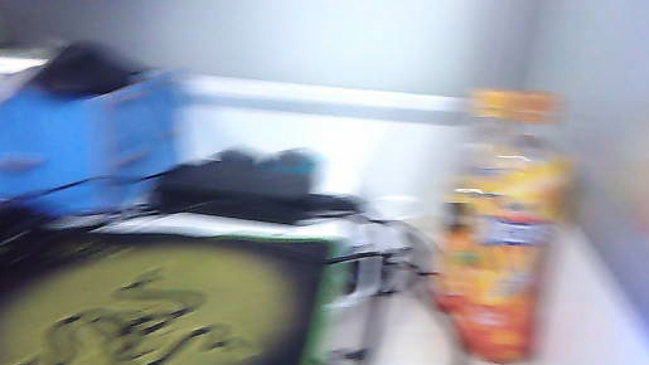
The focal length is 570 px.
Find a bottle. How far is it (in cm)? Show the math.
Pixel: (504, 200)
Edge pixels: (472, 351), (527, 93)
Span in the image = sqrt((527 - 472)^2 + (351 - 93)^2) = 264 px
True span: about 22.8 cm
Distance from the camera = focal length * true span / span in the image = 570 * 22.8 / 264 = 49.2 cm
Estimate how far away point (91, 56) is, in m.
0.552
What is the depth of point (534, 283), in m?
0.482
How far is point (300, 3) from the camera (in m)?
0.678
